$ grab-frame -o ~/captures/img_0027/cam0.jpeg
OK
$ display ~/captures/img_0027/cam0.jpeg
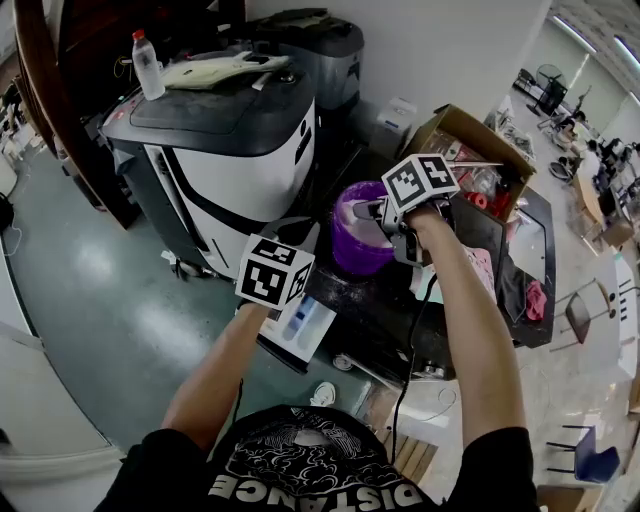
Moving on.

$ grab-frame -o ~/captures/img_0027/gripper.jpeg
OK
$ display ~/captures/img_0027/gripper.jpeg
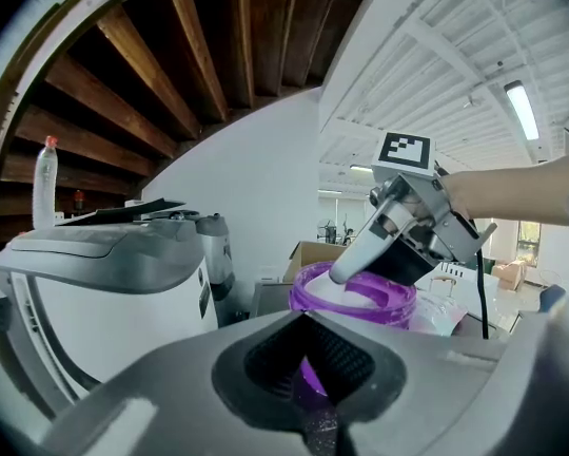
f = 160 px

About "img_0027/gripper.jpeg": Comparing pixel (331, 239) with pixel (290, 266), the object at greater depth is pixel (331, 239).
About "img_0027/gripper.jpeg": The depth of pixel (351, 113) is one hundred seventy-eight centimetres.
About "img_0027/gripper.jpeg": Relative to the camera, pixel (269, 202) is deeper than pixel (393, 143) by one hundred twenty-eight centimetres.
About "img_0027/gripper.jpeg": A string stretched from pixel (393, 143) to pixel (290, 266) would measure ninety-nine centimetres.
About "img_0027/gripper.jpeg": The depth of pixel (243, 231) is one hundred forty-one centimetres.
